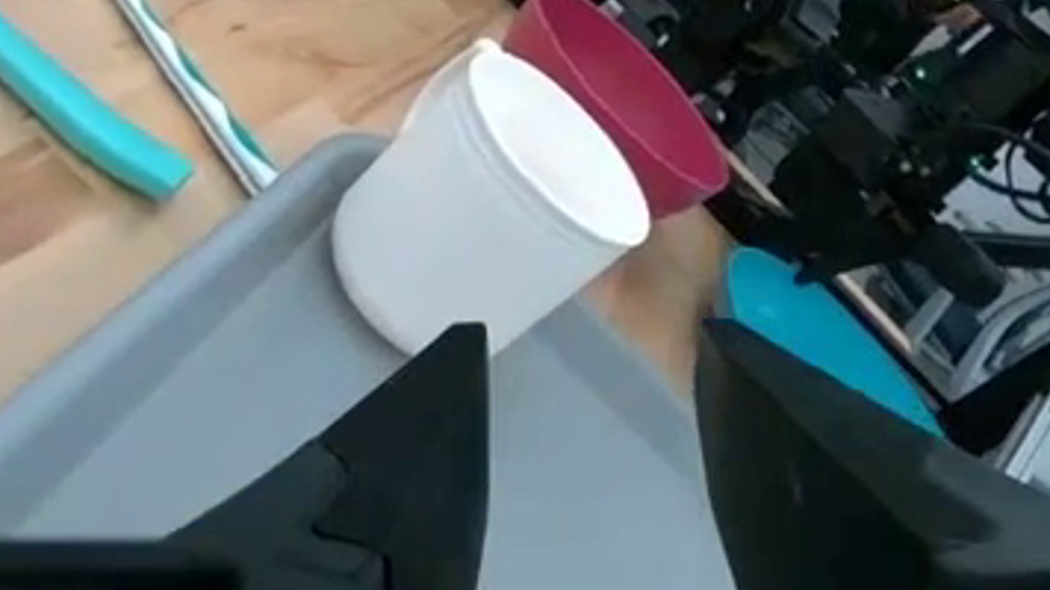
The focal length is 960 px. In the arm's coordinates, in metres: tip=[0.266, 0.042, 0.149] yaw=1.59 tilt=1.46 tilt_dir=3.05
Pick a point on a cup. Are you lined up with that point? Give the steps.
Cup: at (488, 205)
Going straight down, the gripper lands: below the picture
Error right in the picture ~ 0.038 m
Error up in the picture ~ 0.175 m
Picture right, in the arm's axes = (cos(yaw), sin(yaw)) = (cos(1.59), sin(1.59)) = (-0.019, 1.000)
Picture up, in the arm's axes = (-sin(yaw), cos(yaw)) = (-1.000, -0.019)
Move = error right * picture right + error up * picture up = 0.038 * (-0.019, 1.000) + 0.175 * (-1.000, -0.019) = (-0.176, 0.035) m
Goal = tip + move = (0.266, 0.042) + (-0.176, 0.035) = (0.090, 0.077) m
Length of the move = sqrt((-0.176)**2 + 0.035**2) = 0.179 m
Lined up (within 0.02 m)? 0.179 >= 0.02, so no
